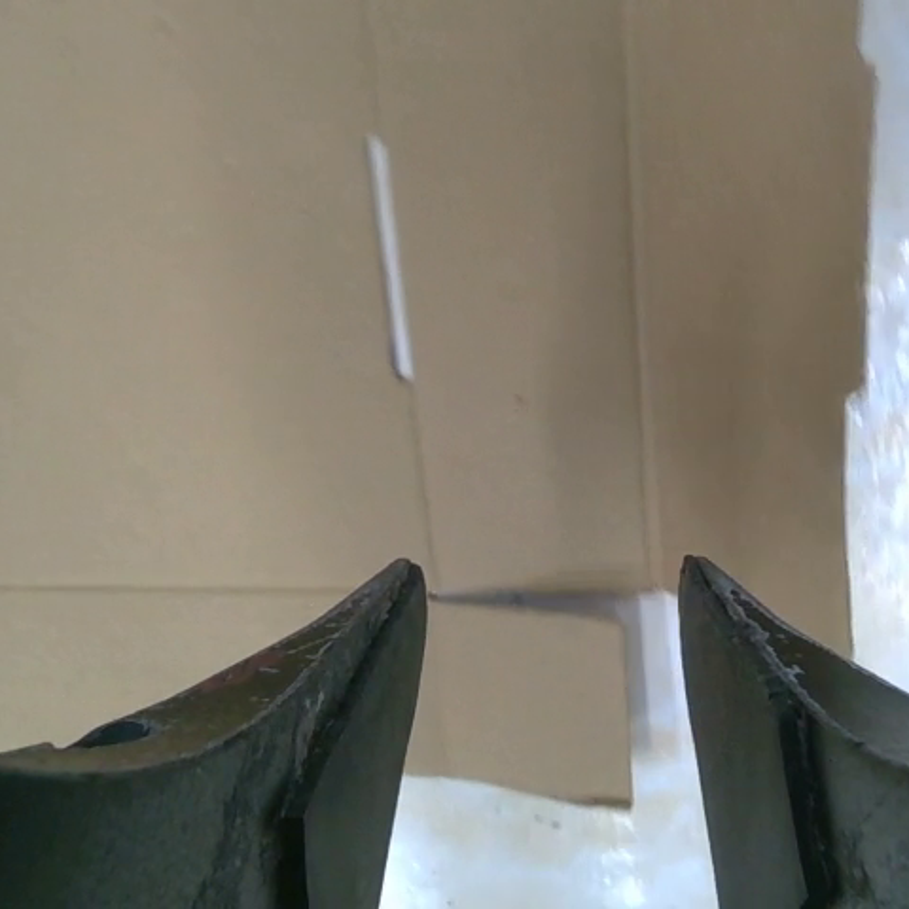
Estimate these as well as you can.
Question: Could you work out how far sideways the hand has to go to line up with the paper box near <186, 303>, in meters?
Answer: left 0.101 m

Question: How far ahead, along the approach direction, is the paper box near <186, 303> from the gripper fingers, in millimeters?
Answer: 95 mm

